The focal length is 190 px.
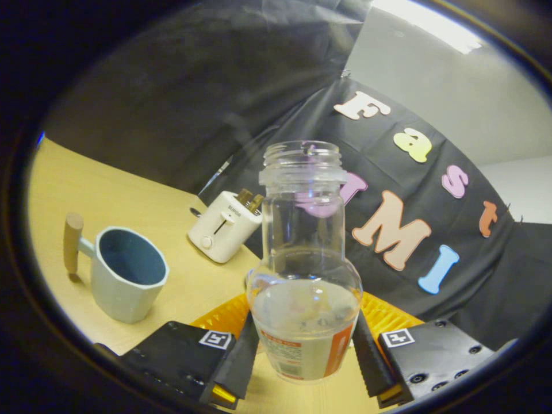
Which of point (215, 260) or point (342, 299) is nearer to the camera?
point (342, 299)

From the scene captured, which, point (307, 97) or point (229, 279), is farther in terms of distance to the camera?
point (307, 97)

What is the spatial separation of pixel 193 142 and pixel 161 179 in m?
0.211

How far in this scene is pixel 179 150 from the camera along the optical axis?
656 mm

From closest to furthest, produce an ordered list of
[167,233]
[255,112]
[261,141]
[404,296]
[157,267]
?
[157,267] → [167,233] → [404,296] → [255,112] → [261,141]

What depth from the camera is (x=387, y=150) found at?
86.8 centimetres

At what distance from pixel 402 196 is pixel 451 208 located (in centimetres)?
34.1

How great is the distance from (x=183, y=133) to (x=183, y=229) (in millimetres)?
406

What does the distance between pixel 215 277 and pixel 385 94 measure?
164.1 centimetres

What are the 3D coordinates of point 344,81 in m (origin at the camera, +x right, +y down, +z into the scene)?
(0.463, -1.137, 1.087)

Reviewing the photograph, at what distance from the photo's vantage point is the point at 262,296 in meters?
0.085

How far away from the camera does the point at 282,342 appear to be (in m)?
0.073

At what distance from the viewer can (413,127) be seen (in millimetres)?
886

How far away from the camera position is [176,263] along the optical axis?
34.3 centimetres

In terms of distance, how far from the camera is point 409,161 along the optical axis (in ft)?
2.706

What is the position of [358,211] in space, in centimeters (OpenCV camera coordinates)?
(37.5, 2.1, 80.5)

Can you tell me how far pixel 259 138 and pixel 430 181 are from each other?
3.303 feet

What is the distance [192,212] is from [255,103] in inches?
24.42

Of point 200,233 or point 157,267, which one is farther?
point 200,233

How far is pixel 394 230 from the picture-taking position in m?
0.742

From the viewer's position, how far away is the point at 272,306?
0.263ft

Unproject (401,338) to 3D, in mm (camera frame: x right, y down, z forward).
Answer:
(52, 69, 49)

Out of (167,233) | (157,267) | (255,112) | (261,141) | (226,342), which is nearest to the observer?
(226,342)
